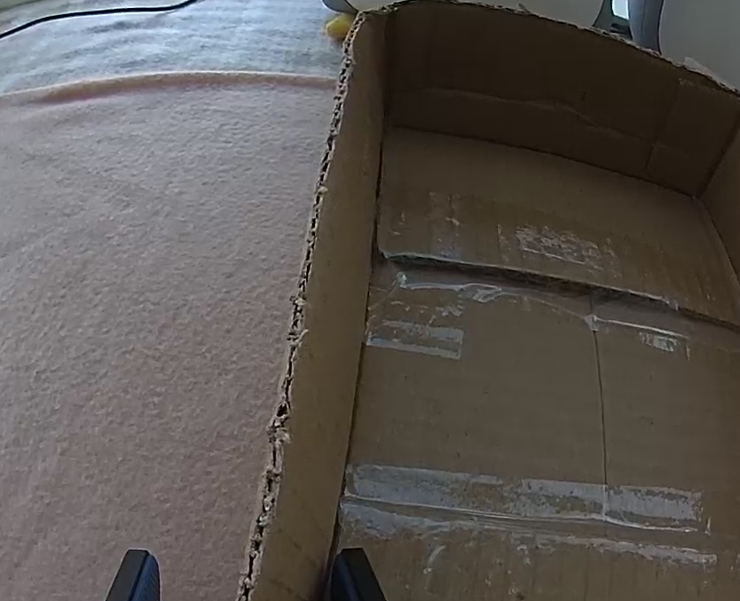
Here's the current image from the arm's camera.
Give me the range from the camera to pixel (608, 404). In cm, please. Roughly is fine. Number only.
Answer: 16
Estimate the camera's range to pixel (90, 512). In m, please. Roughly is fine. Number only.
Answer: 0.13
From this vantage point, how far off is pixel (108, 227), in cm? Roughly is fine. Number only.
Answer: 19
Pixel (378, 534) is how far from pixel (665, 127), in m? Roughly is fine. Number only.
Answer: 0.21
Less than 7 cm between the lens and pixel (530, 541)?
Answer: no
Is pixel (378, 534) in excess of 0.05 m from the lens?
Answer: yes
